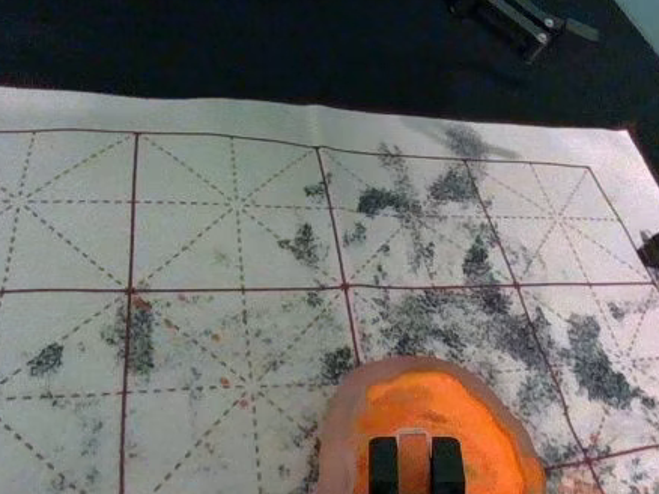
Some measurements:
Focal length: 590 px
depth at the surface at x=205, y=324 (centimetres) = 26.5
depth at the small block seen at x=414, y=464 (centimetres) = 15.0
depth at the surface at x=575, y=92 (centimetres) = 45.9
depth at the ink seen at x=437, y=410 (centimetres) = 24.5
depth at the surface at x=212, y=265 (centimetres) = 28.5
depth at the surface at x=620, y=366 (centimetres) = 29.5
